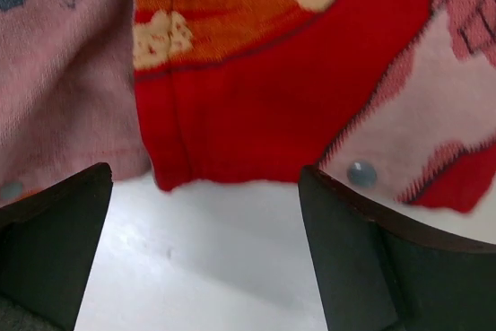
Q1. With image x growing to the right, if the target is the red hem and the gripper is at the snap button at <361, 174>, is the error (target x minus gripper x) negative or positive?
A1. Negative.

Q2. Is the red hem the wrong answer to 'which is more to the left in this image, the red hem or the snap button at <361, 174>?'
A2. No.

